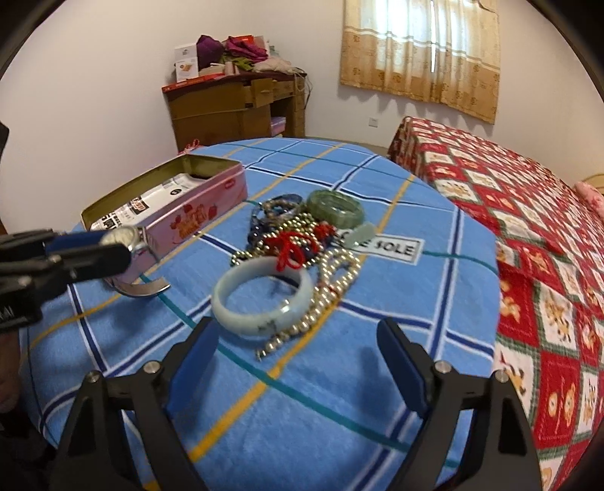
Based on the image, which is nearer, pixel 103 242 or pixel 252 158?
pixel 103 242

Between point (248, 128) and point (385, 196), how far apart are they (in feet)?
3.81

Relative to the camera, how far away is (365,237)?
21.5 centimetres

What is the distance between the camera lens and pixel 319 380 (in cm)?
11.4

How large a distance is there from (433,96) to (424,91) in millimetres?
93

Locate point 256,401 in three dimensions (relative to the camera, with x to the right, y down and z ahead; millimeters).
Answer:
(-21, 77, 106)

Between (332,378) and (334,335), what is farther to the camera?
(334,335)

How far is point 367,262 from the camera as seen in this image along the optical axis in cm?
19.0

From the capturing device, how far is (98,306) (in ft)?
0.50

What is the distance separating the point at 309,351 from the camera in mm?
132

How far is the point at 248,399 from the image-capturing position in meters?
0.11

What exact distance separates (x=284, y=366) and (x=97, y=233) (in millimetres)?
154

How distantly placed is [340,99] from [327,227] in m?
2.16

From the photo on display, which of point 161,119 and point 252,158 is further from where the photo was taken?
point 161,119

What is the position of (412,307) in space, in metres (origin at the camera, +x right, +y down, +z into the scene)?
(0.081, 0.034, 0.143)

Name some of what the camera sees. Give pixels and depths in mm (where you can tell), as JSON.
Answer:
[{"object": "pale jade bangle", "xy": [261, 297]}, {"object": "blue plaid cloth", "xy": [340, 397], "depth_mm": 105}, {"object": "wooden cabinet", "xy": [234, 110], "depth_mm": 1038}, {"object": "tin", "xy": [196, 215], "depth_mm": 228}, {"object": "red tassel", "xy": [289, 251], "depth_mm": 165}, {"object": "green bangle", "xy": [334, 208]}]

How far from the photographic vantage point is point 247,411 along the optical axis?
0.10 m

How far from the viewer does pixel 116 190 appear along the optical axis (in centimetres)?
24.6
